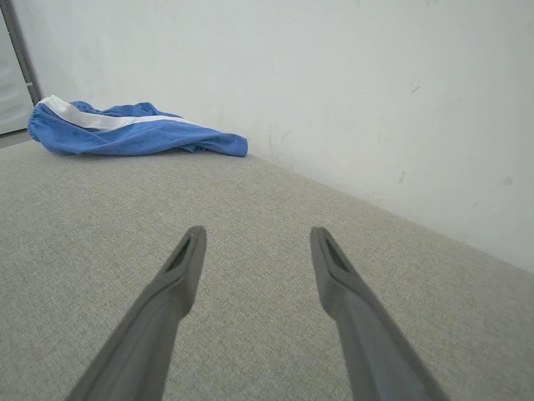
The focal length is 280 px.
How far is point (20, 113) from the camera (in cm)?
141.4
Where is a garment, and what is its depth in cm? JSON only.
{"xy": [133, 130], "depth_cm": 41.0}
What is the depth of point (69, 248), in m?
0.227
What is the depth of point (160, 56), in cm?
69.1
